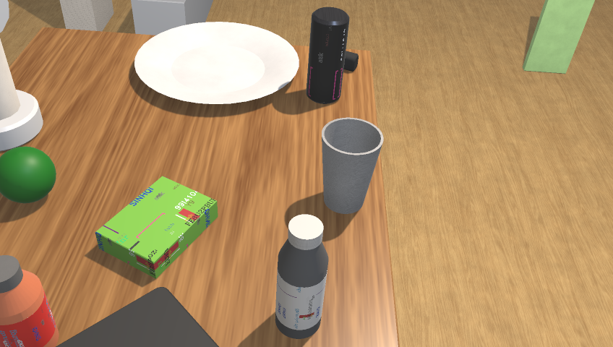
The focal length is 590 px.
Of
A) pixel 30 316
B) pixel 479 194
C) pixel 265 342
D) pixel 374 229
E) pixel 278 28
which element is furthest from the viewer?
pixel 278 28

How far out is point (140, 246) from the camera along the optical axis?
24.07 inches

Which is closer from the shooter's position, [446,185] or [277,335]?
[277,335]

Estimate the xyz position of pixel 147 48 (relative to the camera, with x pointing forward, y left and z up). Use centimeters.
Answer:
(94.1, 25.5, 20.0)

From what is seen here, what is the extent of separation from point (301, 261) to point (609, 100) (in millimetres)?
2457

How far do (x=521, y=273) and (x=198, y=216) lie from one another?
4.480ft

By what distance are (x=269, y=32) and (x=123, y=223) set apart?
49.2 centimetres

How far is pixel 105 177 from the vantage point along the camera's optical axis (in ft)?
2.392

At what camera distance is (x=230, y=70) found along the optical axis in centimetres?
93.3

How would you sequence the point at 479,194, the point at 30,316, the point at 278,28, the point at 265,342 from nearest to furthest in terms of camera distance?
the point at 30,316
the point at 265,342
the point at 479,194
the point at 278,28

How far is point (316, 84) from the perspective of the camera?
860mm

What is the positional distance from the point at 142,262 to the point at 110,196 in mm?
133

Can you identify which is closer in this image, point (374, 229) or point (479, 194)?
point (374, 229)

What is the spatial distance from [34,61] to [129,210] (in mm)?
419

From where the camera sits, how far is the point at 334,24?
79.7 cm

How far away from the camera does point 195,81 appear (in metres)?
0.902

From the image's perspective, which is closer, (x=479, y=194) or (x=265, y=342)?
(x=265, y=342)

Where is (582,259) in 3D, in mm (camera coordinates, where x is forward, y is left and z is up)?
(1812, -851, -266)

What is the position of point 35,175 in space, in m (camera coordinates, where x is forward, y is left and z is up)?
(0.652, 0.301, -0.002)

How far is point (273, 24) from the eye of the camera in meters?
2.886

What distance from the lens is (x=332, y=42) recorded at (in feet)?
2.667

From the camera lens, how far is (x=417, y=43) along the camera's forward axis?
2829mm

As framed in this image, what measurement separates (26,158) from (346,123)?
36.2 centimetres
